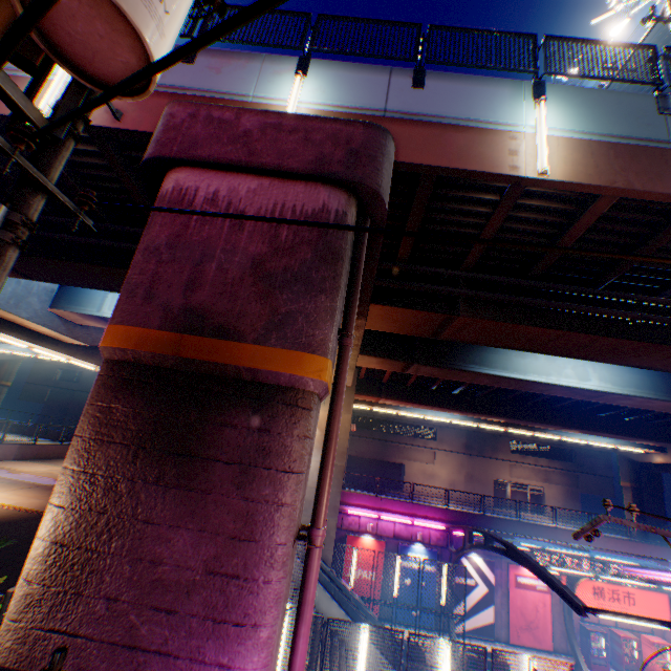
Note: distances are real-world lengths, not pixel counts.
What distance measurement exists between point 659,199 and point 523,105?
320 centimetres

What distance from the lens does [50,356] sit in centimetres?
3244

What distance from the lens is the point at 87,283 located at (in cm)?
1134

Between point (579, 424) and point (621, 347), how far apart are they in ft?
61.2

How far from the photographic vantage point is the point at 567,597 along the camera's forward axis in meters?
10.9

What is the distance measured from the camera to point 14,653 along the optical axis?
3.57m

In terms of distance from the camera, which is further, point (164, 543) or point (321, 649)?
point (321, 649)

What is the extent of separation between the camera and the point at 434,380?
78.4ft

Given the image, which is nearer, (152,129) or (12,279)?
(152,129)

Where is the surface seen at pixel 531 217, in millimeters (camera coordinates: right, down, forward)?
(4428, -2671, 7598)

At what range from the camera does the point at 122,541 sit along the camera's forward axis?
3893 mm

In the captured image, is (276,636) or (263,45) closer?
(276,636)

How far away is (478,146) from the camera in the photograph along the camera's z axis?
6625 millimetres

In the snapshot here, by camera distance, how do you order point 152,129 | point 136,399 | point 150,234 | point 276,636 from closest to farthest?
1. point 276,636
2. point 136,399
3. point 150,234
4. point 152,129

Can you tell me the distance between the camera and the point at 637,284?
29.9 ft

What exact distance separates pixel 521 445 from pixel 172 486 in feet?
166

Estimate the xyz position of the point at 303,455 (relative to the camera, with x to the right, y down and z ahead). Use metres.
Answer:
(-0.41, 1.54, 4.30)

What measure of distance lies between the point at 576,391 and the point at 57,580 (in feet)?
57.4

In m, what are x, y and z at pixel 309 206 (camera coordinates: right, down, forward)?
(-0.40, -2.04, 5.28)

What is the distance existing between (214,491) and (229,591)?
106 cm

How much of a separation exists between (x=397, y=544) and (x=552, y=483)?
31279 mm

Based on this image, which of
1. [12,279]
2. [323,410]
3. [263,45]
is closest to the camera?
[263,45]

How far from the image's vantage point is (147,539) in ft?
12.8
